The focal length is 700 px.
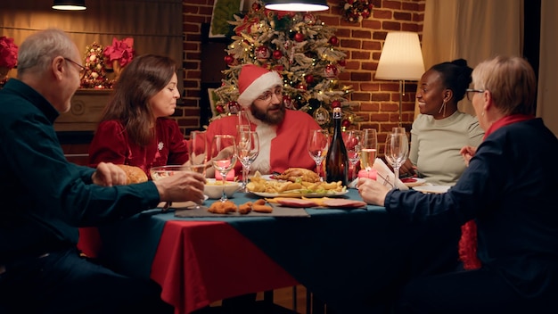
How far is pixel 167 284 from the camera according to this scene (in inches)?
81.4

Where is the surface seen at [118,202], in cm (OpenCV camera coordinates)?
(-49, 14, 213)

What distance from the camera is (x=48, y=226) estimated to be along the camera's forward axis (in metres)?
2.24

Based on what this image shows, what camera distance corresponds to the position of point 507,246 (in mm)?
2297

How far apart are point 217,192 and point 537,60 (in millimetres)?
4214

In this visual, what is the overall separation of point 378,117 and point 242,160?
4.18m

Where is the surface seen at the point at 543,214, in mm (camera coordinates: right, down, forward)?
(858, 187, 2285)

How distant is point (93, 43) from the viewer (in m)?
6.33

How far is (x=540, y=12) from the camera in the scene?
18.9ft

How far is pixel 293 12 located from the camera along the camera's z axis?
5.22 m

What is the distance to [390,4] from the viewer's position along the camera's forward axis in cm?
669

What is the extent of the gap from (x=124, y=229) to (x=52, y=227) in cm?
24

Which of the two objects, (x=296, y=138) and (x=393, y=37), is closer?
(x=296, y=138)

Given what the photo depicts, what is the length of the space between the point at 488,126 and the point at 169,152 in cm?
167

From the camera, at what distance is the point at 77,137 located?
632 cm

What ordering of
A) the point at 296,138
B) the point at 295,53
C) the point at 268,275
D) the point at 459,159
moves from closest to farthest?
the point at 268,275 → the point at 459,159 → the point at 296,138 → the point at 295,53

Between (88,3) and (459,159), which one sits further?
(88,3)

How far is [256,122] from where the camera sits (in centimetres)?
446

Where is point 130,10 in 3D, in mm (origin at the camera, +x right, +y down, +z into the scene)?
(-1362, -1346, 6461)

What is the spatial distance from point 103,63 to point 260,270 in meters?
4.54

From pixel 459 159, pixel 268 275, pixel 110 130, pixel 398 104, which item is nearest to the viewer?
pixel 268 275

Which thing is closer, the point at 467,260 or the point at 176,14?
the point at 467,260

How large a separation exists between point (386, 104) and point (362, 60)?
505 mm
